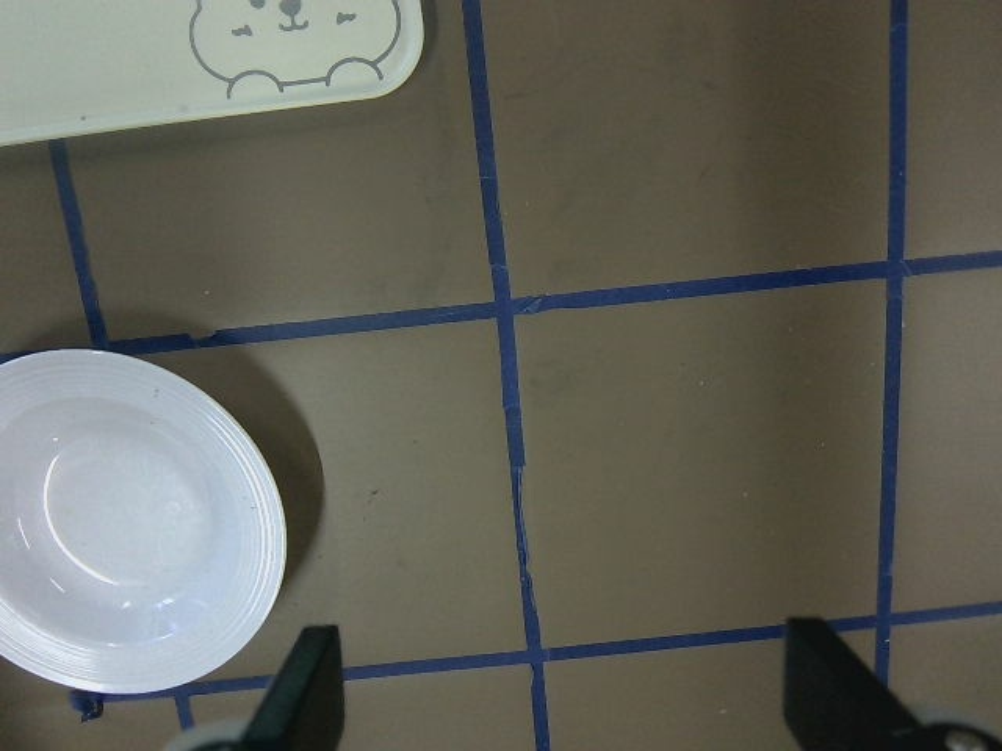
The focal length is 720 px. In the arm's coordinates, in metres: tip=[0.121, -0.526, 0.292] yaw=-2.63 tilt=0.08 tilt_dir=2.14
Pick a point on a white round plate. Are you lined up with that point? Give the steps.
White round plate: pixel (144, 523)
Spot straight below the gripper: (522, 386)
Offset right in the image ≈ -0.243 m
Offset up in the image ≈ -0.084 m
Image right, in the arm's axes = (cos(yaw), sin(yaw)) = (cos(-2.63), sin(-2.63)) = (-0.872, -0.490)
Image up, in the arm's axes = (-sin(yaw), cos(yaw)) = (0.490, -0.872)
Move = offset right × image right + offset up × image up = -0.243 × (-0.872, -0.490) + (-0.084) × (0.490, -0.872) = (0.171, 0.192) m
Goal = tip + move = (0.121, -0.526) + (0.171, 0.192) = (0.292, -0.334) m
Length of the move = √(0.171² + 0.192²) = 0.257 m
Lined up (within 0.02 m)? 0.257 ≥ 0.02, so no
